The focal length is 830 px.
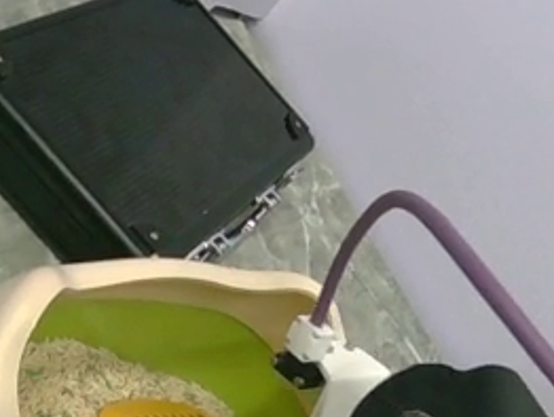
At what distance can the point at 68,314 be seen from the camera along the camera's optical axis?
466 millimetres

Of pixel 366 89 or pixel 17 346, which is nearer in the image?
pixel 17 346

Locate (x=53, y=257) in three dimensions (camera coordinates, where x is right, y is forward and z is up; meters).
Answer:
(-0.157, 0.572, -0.034)

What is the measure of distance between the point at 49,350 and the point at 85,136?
0.543 feet

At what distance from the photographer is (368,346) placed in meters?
0.762

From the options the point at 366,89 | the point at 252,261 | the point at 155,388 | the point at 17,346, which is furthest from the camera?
the point at 366,89

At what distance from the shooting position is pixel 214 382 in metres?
0.563

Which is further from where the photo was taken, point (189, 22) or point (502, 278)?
point (502, 278)

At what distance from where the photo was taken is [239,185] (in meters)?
0.663

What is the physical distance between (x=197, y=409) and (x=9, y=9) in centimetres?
38.3

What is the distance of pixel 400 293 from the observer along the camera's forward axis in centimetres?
84.9

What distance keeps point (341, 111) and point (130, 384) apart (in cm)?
49.2

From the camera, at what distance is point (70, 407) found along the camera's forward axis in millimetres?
463

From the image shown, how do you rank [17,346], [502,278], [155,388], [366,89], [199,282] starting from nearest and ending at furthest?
[17,346], [199,282], [155,388], [502,278], [366,89]

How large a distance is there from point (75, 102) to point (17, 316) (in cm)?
28.1

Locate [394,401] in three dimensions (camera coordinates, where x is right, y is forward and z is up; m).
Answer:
(0.048, 0.336, -0.078)

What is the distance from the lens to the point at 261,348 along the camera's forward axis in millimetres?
547

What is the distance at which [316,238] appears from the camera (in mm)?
806

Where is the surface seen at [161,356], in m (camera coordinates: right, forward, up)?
(-0.077, 0.545, -0.099)

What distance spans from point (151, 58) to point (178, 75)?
0.027 metres

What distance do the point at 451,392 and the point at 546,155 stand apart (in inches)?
20.74

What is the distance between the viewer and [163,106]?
655mm

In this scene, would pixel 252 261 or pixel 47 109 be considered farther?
pixel 252 261
